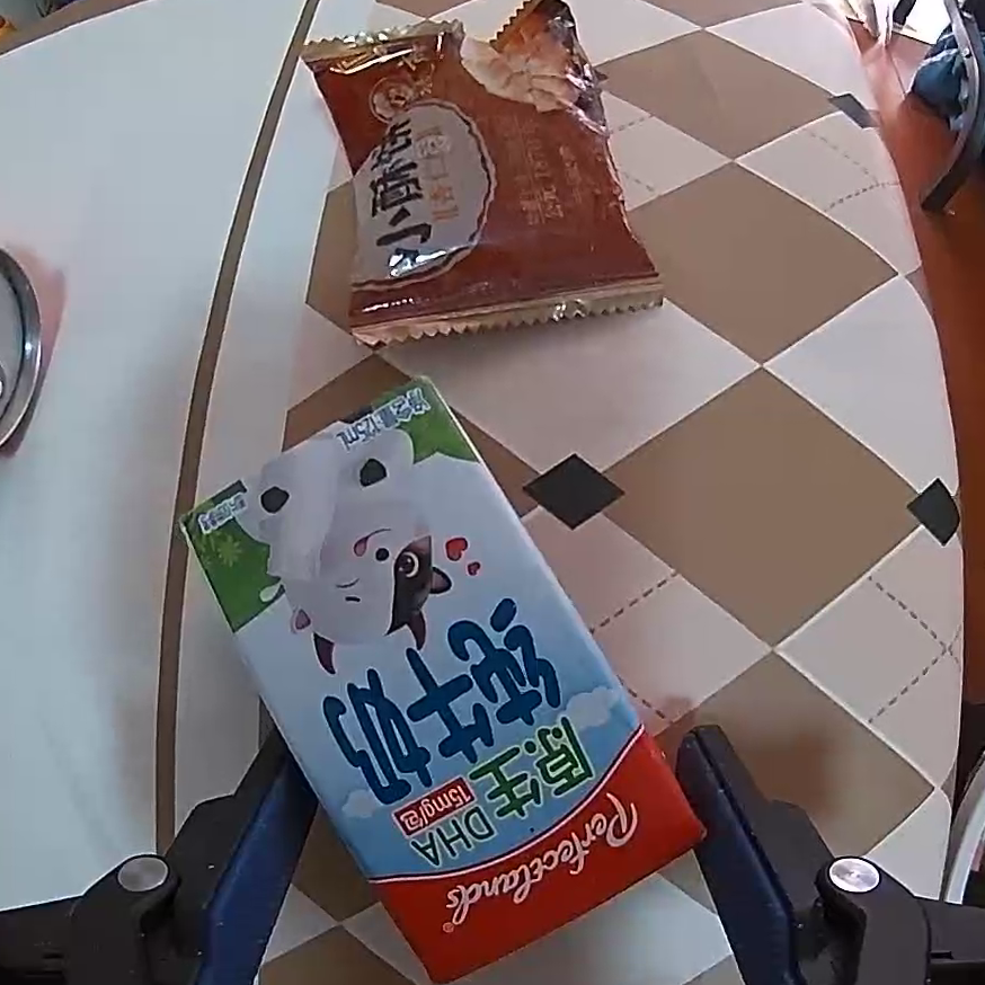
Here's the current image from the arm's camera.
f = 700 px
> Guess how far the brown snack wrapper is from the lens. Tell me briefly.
Roughly 0.124 m.
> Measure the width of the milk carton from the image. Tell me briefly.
Approximately 0.045 m.
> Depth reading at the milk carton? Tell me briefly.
About 0.093 m from the camera.
